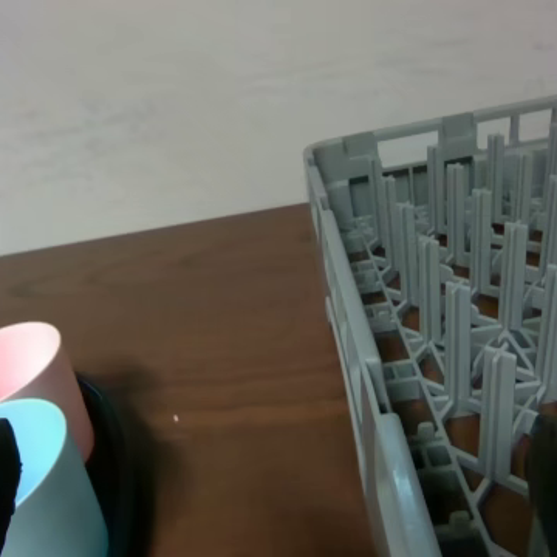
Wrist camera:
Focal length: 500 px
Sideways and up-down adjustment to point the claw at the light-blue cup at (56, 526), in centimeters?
9 to the left / 11 down
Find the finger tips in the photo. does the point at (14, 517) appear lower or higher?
lower
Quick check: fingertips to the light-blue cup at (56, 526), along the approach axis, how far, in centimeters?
7
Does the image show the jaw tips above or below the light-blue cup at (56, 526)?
above
